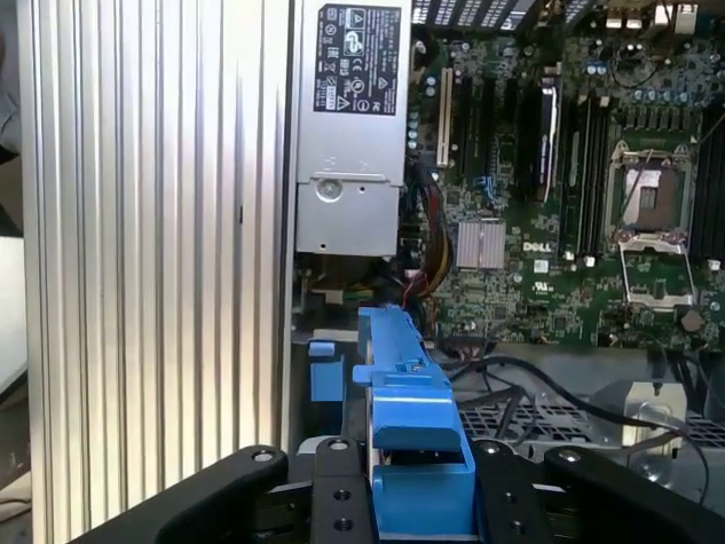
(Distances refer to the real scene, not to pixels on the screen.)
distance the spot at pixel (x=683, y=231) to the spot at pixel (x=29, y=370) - 68.8 centimetres
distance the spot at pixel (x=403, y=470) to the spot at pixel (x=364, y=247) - 19.9 centimetres
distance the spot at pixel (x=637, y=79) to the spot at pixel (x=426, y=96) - 19.7 centimetres
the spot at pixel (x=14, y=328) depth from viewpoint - 53.5 centimetres
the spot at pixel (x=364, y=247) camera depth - 28.8 centimetres
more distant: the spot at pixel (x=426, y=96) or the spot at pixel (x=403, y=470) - The spot at pixel (x=426, y=96)
